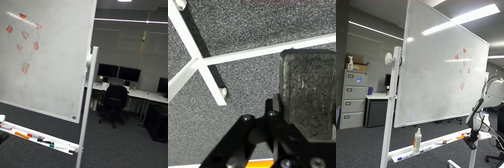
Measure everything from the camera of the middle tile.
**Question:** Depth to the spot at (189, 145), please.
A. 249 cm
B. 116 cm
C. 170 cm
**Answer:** C.

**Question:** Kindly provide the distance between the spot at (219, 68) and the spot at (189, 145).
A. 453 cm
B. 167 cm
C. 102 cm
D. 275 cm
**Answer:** C.

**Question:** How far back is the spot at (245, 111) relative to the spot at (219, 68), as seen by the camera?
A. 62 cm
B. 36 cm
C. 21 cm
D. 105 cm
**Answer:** C.

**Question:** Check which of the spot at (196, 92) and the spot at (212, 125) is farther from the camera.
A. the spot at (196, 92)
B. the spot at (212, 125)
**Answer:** B.

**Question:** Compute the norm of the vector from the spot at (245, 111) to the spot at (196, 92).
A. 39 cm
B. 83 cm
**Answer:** A.

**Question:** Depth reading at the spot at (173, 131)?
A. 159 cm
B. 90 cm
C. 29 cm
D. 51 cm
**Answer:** A.

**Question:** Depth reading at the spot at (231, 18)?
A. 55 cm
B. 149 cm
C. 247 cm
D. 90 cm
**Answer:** D.

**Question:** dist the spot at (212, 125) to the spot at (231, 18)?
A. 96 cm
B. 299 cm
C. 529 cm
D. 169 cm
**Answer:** A.

